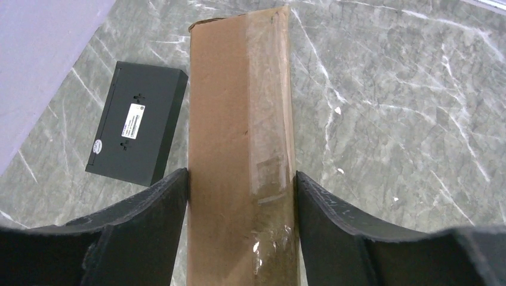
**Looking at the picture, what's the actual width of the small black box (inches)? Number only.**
4.0

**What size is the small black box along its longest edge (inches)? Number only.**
6.1

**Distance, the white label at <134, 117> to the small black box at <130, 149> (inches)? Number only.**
1.7

